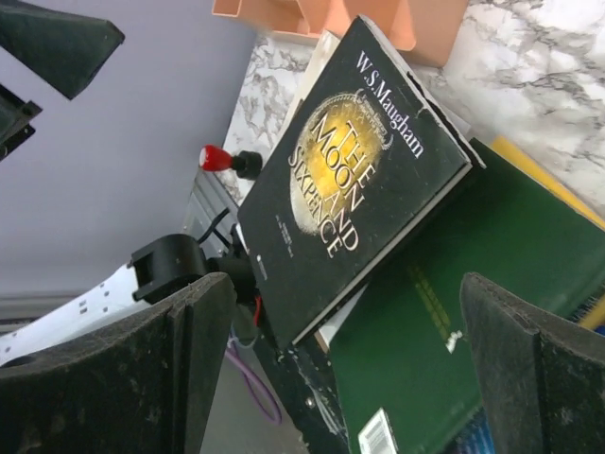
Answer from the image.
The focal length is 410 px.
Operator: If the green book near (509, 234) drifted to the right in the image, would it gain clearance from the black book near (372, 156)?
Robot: yes
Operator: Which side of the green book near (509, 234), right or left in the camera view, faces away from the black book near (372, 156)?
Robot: right
